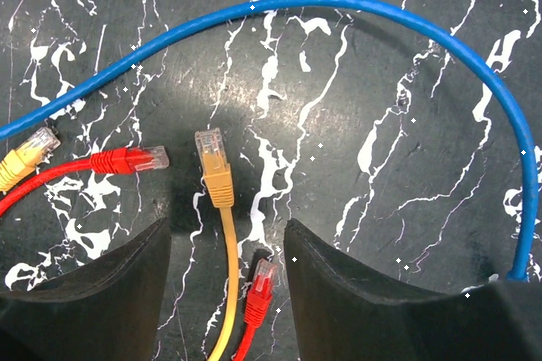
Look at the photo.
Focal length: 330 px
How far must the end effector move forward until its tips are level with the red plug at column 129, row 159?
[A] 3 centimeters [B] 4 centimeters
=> [B]
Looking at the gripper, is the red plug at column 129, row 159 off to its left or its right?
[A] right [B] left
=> [B]
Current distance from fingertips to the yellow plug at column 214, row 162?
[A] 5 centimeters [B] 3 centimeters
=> [B]
